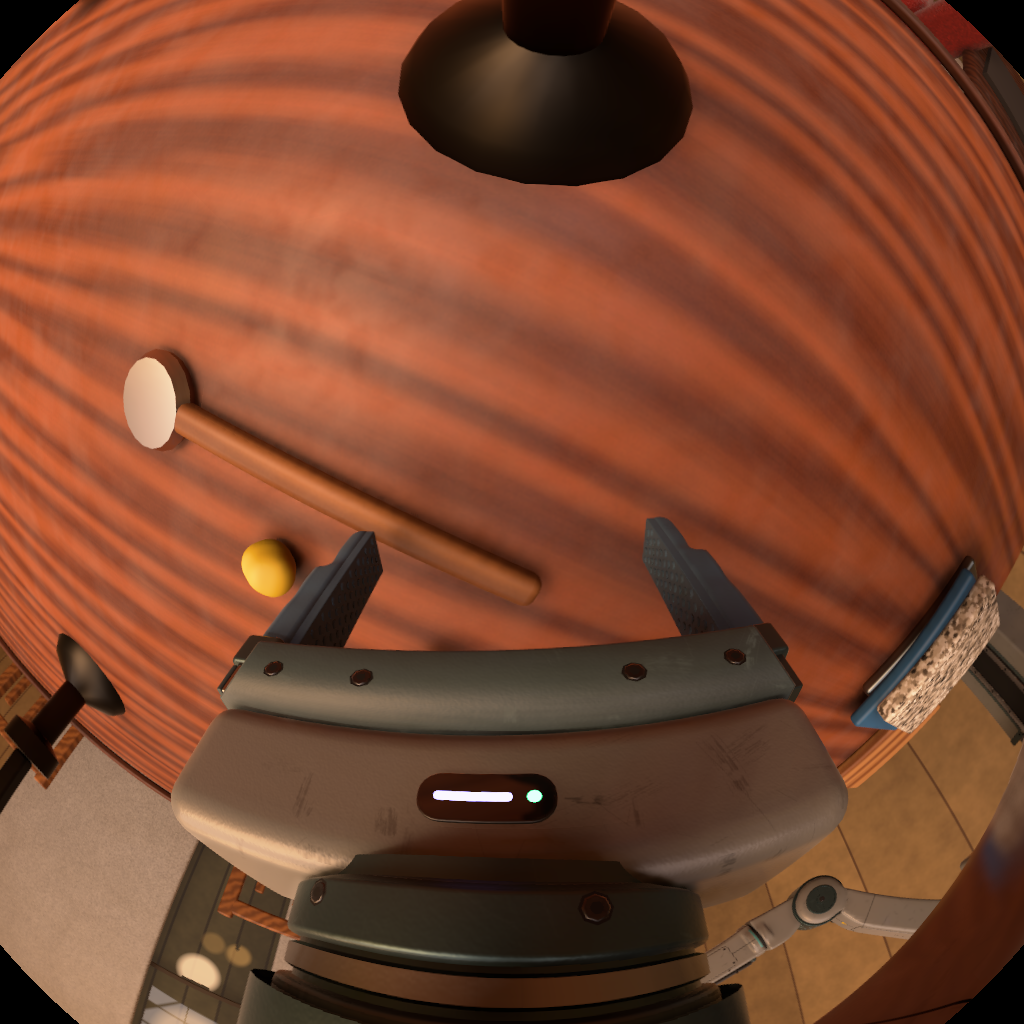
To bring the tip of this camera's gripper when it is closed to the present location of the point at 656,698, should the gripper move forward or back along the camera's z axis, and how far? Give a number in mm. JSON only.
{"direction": "back", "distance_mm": 103}

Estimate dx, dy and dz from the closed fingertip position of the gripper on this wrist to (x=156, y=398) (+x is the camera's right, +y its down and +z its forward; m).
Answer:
(-0.190, -0.075, -0.012)

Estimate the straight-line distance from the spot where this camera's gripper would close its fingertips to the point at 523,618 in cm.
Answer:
6.9

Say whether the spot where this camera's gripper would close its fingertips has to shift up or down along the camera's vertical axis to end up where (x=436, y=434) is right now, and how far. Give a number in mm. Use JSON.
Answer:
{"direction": "up", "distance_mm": 49}

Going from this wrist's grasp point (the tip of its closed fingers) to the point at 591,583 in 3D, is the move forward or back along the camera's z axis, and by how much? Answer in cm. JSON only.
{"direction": "forward", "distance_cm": 4.3}

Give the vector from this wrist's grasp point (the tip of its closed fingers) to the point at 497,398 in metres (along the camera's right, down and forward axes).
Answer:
(-0.005, -0.063, 0.007)

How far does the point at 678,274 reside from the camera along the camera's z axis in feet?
0.478

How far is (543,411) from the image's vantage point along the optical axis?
0.564 feet

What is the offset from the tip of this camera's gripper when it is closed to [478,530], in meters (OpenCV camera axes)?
(-0.015, -0.005, 0.032)

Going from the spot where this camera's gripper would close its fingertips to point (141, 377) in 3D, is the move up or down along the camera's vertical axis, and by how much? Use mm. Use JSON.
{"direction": "up", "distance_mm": 88}

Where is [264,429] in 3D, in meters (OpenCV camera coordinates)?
(-0.125, -0.042, 0.174)

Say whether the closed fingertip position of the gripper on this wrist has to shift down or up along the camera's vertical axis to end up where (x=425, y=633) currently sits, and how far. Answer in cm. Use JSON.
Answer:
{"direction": "down", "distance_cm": 5.6}

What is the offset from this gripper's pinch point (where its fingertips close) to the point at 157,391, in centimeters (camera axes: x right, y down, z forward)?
(-18.8, -7.8, -1.3)

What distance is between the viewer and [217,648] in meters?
0.238

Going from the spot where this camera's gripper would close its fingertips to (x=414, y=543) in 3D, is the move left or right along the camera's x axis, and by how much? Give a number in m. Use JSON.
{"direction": "left", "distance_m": 0.044}

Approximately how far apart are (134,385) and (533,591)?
0.251 metres

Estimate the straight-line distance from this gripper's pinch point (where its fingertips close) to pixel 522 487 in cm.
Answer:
3.5

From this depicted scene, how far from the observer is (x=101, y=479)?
0.603ft
